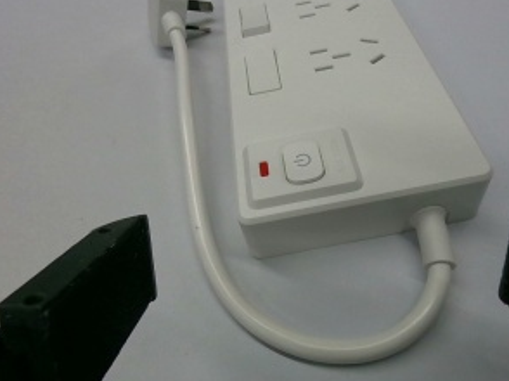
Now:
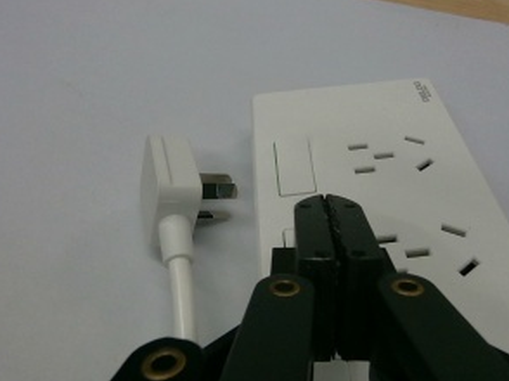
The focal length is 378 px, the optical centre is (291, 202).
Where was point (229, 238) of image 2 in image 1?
[211, 42]
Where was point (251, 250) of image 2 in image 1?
[226, 45]
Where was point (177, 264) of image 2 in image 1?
[174, 32]
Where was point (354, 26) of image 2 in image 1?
out of view
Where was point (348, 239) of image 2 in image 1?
on the gripper
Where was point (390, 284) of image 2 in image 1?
on the gripper
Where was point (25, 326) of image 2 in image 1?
[82, 96]
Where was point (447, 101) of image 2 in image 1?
out of view
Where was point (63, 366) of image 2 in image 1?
[109, 108]
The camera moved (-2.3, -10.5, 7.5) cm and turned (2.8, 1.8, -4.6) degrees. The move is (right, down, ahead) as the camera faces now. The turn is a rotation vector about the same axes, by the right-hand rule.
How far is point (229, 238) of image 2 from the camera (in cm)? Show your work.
Match in image 1: (211, 42)
Lens distortion: small
Without the rotation = (211, 42) rotated by (-2.8, -1.8, 4.6) degrees = (212, 56)
Parallax in y = 56 − 238 = -182 px
Pixels from centre = 56 − 202 = -146 px
Depth = (focal length × move down − pixels from centre × move ahead) ÷ parallax = (378 × (-10.5) − (-146) × 7.5) ÷ (-182) = (-3969 − (-1095)) ÷ (-182) = -2874 ÷ (-182) = 15.8 cm
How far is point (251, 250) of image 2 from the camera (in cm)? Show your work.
Match in image 1: (226, 45)
Lens distortion: small
Without the rotation = (226, 45) rotated by (-2.8, -1.8, 4.6) degrees = (227, 60)
Parallax in y = 60 − 250 = -190 px
Pixels from centre = 60 − 202 = -142 px
Depth = (focal length × move down − pixels from centre × move ahead) ÷ parallax = (378 × (-10.5) − (-142) × 7.5) ÷ (-190) = (-3969 − (-1065)) ÷ (-190) = -2904 ÷ (-190) = 15.3 cm
